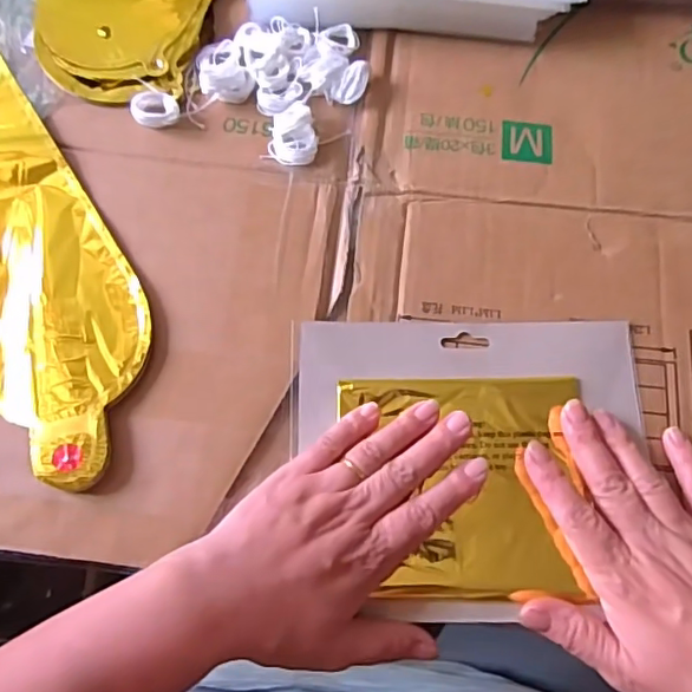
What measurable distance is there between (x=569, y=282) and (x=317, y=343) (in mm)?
159

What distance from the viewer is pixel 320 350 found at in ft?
1.280

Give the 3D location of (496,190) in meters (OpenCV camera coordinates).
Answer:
(0.097, -0.100, 0.426)

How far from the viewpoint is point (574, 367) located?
1.267ft

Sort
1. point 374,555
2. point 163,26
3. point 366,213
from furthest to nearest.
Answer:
point 163,26 > point 366,213 > point 374,555

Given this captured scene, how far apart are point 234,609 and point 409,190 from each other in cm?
27.1

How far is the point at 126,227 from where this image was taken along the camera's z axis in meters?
0.416

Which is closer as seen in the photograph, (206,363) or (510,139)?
(206,363)

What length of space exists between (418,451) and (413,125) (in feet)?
0.747

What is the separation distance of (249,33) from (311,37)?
0.046 meters

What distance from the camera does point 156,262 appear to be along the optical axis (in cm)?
40.8

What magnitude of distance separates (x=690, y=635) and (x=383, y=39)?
0.419m

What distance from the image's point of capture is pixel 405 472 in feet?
1.134

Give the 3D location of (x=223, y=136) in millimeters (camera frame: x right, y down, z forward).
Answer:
(-83, -142, 447)

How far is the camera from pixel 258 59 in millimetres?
460

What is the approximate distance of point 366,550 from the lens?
0.329 m

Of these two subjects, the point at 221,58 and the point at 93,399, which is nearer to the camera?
the point at 93,399

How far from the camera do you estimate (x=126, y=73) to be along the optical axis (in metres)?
0.456

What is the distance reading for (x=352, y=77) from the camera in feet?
1.472

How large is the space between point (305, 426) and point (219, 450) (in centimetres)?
5.0

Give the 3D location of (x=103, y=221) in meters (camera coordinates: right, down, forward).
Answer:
(-0.153, -0.079, 0.417)

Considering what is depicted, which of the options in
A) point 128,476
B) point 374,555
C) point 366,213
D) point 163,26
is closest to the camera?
point 374,555
